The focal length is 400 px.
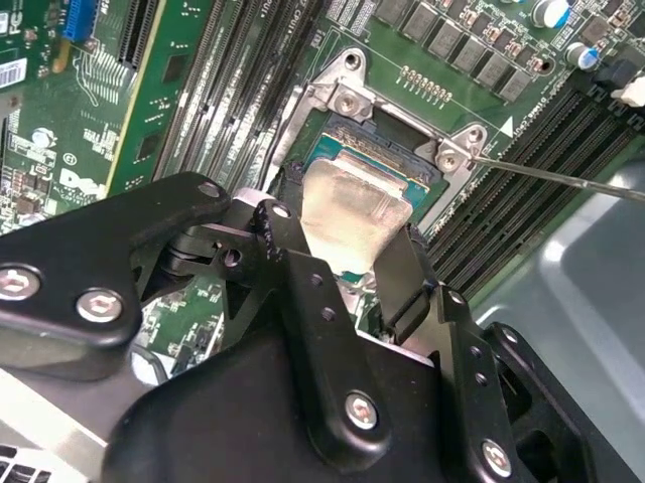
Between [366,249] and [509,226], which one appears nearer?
[366,249]

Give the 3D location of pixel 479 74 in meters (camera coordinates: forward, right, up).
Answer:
(0.137, 0.055, 0.057)

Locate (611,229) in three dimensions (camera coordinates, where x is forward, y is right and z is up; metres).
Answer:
(0.162, 0.119, 0.004)

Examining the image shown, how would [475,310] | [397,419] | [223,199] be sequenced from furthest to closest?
[475,310] → [223,199] → [397,419]

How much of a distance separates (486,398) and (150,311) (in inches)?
7.12

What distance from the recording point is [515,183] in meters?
0.166

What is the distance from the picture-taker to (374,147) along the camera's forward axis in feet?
0.494

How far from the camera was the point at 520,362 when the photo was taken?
0.103 m

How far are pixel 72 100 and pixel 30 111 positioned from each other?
0.018 metres

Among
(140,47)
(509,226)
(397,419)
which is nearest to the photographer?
(397,419)

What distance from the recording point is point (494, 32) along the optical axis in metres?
0.134

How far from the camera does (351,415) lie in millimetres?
60

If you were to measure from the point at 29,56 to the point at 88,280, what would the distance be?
0.093m

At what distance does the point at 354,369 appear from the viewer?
6.9 centimetres

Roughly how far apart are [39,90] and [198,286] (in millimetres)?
105

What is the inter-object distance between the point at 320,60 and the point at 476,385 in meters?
0.114

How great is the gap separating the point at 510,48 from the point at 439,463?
0.133m

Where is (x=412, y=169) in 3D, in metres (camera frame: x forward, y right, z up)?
(0.155, 0.036, 0.027)

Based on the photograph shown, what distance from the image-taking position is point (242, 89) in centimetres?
14.5

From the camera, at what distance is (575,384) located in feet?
0.481

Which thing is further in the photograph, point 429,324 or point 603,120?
point 603,120

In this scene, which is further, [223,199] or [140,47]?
[140,47]

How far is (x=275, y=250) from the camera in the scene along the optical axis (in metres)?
0.095
